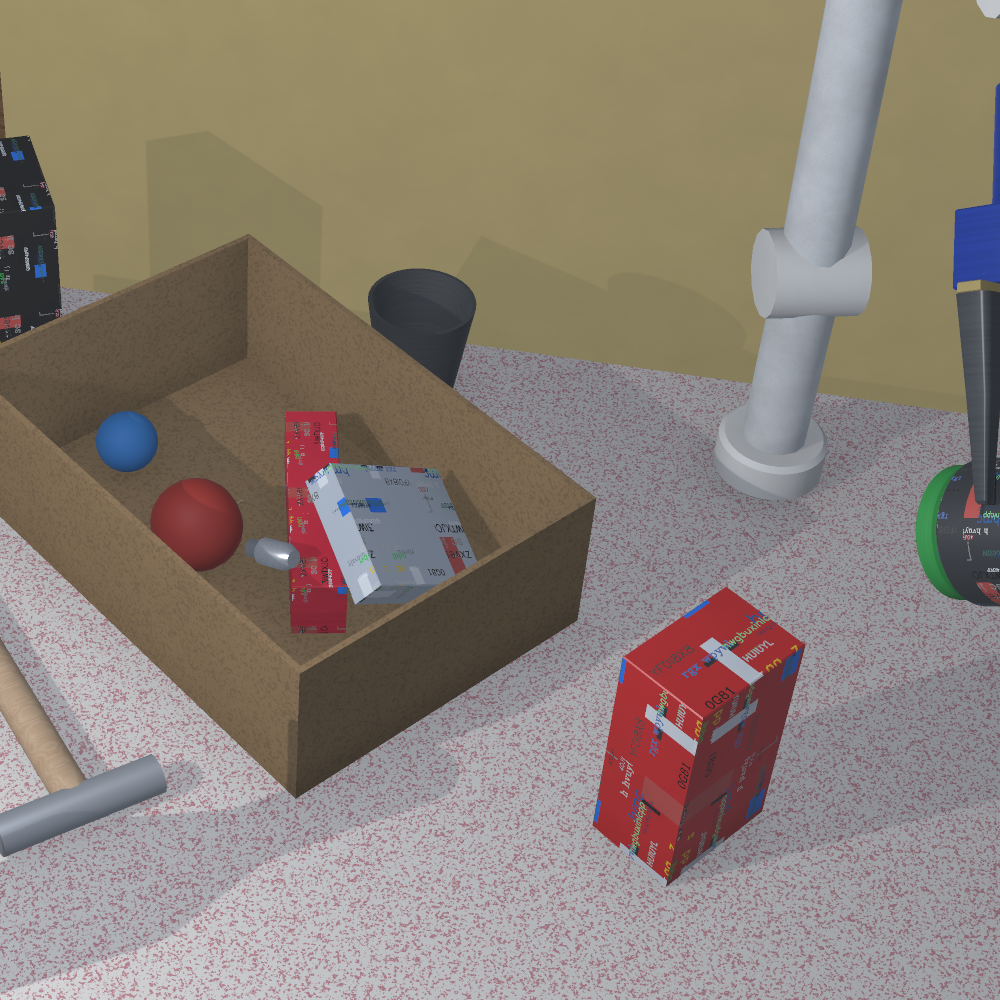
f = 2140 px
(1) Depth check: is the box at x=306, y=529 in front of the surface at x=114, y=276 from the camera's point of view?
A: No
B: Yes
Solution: B
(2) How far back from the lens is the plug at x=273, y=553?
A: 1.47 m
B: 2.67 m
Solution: A
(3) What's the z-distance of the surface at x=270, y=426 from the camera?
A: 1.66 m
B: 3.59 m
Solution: A
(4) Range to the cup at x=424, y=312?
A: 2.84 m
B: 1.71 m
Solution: B
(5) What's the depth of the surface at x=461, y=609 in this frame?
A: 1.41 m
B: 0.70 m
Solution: A
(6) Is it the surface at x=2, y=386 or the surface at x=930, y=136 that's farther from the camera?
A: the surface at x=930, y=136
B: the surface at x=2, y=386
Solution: A
